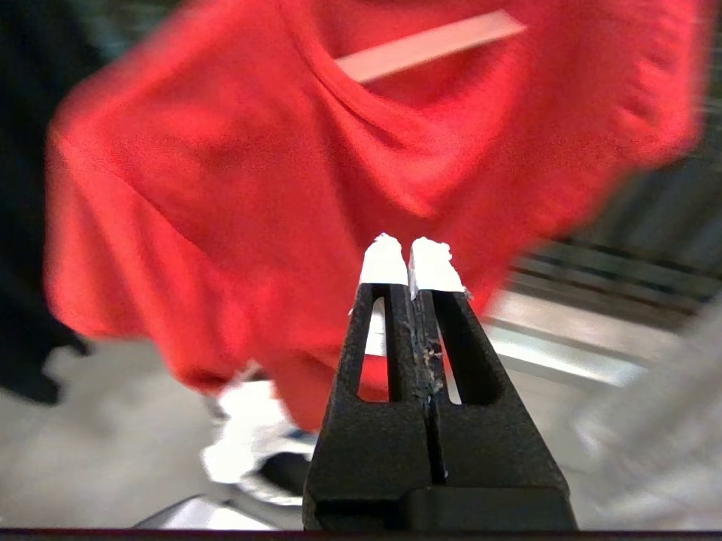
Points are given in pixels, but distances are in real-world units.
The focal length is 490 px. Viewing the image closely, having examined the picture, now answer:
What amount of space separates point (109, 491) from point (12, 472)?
0.285 meters

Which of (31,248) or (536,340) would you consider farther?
(536,340)

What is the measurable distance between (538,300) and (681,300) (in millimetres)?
312

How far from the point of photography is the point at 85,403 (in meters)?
1.424

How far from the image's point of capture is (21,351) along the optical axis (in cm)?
80.8

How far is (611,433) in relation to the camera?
0.802 m

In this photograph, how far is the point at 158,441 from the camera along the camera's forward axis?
4.435ft

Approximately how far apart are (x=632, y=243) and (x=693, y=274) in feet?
0.501

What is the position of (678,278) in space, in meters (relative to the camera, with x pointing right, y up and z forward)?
(0.706, -0.017, 1.080)

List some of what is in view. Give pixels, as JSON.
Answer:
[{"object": "hanger bar", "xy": [429, 46]}, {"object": "garment", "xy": [219, 173]}]

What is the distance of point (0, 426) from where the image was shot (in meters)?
1.394

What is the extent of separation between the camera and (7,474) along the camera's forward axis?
1.302m

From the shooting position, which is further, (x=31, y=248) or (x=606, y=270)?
(x=606, y=270)

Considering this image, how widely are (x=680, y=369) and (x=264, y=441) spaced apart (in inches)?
28.75

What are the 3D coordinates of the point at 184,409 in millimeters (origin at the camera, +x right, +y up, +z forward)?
(-513, -401, 1409)

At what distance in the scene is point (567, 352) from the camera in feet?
4.019

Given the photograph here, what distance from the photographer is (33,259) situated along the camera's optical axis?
74.6 centimetres
